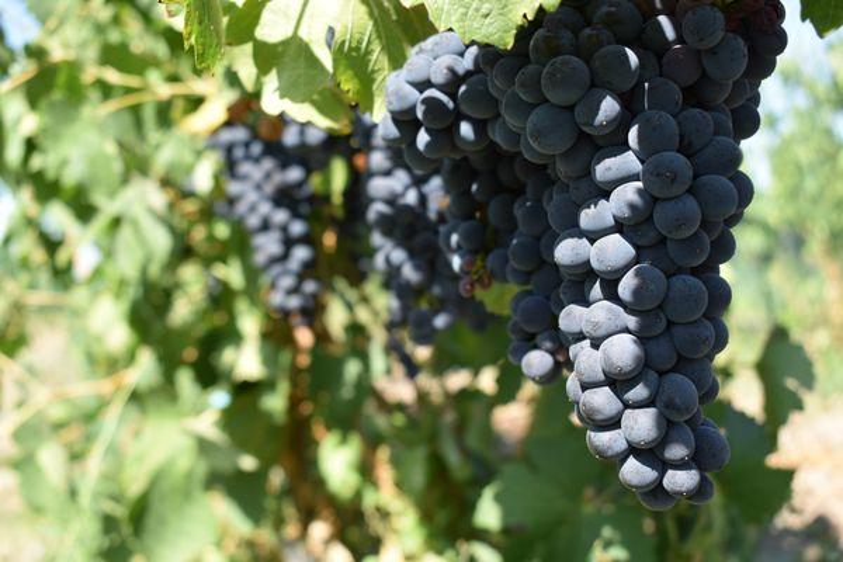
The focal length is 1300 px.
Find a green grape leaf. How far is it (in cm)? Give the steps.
Location: (749, 467)
Endpoints: (722, 402), (767, 520)
Size in the image = √((767 - 722)² + (520 - 402)²) = 126 px
Actual size ≈ 6.8 cm
Distance = focal length · actual size / size in the image = 1300 · 6.8 / 126 = 70.2 cm
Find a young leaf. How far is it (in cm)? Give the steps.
Location: (783, 377)
Endpoints: (777, 430), (786, 330)
Size in the image = √((786 - 777)² + (430 - 330)²) = 100 px
Actual size ≈ 5.7 cm
Distance = focal length · actual size / size in the image = 1300 · 5.7 / 100 = 74.1 cm
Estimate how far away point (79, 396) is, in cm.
93.2
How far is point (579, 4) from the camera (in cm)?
47.1
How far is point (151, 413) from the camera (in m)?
0.877
